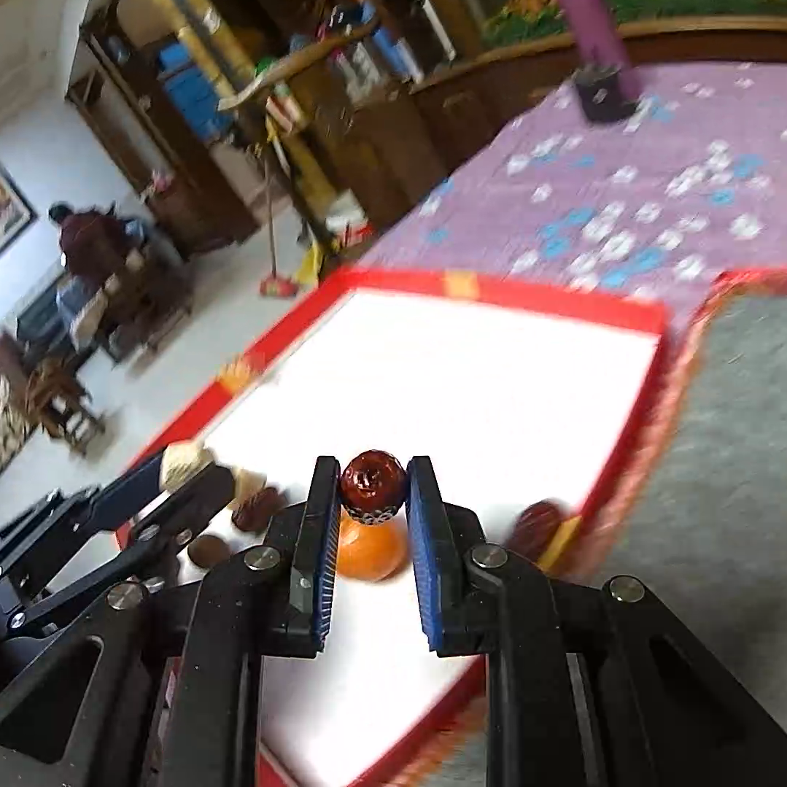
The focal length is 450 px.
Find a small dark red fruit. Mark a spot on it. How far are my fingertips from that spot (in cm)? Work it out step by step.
Where the fingertips would meet: pixel (367, 482), depth: about 12.9 cm
Small dark red fruit: pixel (374, 482), depth: about 10.8 cm
Ahead = object depth - fingertip depth = 10.8 - 12.9 = -2.1 cm
Right of the fingertips: about 0.1 cm
Down from the fingertips: about -0.6 cm
Straight-line distance = sqrt(ahead^2 + right^2 + down^2) = sqrt((-2.1)^2 + 0.1^2 + (-0.6)^2) = 2.2 cm
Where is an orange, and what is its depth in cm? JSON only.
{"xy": [374, 551], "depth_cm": 16.0}
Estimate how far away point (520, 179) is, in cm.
39.6
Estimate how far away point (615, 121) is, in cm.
39.2
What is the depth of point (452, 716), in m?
0.114
